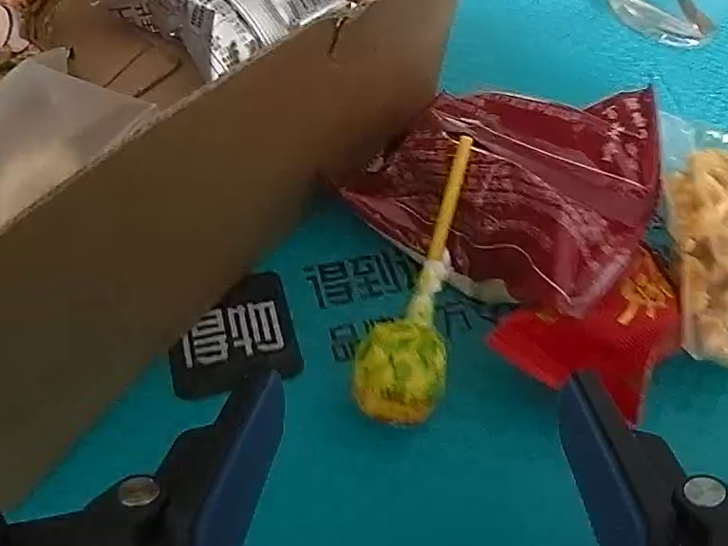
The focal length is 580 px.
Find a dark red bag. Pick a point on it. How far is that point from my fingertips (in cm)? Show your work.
Where the fingertips would meet: pixel (413, 379), depth ≈ 13.1 cm
Dark red bag: pixel (513, 194), depth ≈ 16.0 cm
Forward = object depth − fingertip depth = 16.0 − 13.1 = 2.9 cm
Right of the fingertips ≈ 2.8 cm
Down from the fingertips ≈ -4.4 cm
Straight-line distance = √(forward² + right² + down²) = √(2.9² + 2.8² + (-4.4)²) = 6.0 cm
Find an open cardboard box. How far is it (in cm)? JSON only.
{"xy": [57, 289], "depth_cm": 9.5}
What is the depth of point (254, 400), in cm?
10.2
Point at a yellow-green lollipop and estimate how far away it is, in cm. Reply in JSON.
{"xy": [399, 369], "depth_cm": 13.9}
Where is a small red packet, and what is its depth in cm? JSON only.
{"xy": [593, 331], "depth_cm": 14.5}
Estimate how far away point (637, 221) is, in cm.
15.4
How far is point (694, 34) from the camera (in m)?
0.302
